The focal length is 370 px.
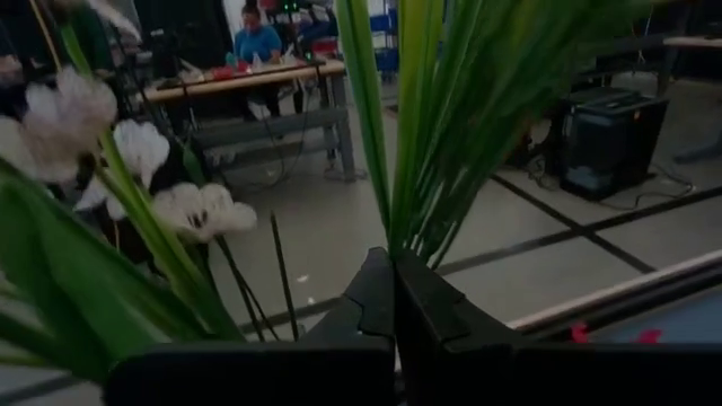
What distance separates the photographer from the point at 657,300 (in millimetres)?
378

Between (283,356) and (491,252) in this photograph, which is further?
(491,252)

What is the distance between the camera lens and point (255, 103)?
8.363 ft

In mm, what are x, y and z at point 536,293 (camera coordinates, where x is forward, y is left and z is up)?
(1600, -762, -384)

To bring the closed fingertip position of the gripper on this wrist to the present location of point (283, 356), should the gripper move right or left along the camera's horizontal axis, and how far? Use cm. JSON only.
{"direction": "left", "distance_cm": 1.8}

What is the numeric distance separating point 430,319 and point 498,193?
2518 millimetres

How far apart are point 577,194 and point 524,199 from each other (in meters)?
0.332

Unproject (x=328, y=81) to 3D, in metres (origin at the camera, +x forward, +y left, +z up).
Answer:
(2.450, 0.231, 0.838)

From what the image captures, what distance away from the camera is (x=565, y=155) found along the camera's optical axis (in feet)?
7.657

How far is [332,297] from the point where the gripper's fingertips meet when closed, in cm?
162.3

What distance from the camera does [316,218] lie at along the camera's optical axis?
92.29 inches

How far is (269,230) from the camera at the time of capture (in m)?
2.254

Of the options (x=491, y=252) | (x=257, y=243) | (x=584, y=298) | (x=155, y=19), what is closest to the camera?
(x=584, y=298)

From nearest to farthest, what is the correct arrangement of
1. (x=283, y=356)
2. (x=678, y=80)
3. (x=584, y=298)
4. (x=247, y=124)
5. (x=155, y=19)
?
(x=283, y=356)
(x=584, y=298)
(x=247, y=124)
(x=155, y=19)
(x=678, y=80)

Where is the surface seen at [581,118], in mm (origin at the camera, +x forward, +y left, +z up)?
(2143, -1291, 518)

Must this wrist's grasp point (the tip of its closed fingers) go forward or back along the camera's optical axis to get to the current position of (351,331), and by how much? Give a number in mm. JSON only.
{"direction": "back", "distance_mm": 48}

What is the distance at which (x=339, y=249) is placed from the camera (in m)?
2.015

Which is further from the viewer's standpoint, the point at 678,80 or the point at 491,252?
the point at 678,80

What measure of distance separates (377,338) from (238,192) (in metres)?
2.878

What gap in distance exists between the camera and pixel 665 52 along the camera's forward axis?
3156mm

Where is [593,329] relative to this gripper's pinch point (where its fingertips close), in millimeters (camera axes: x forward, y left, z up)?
(247, -217, -102)

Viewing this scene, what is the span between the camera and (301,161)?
126.95 inches

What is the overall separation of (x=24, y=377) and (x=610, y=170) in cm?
302.8

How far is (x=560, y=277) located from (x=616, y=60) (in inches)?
108.89

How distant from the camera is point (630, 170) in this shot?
2217mm

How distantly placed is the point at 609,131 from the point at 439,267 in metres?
1.263

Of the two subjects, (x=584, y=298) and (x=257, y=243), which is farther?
(x=257, y=243)
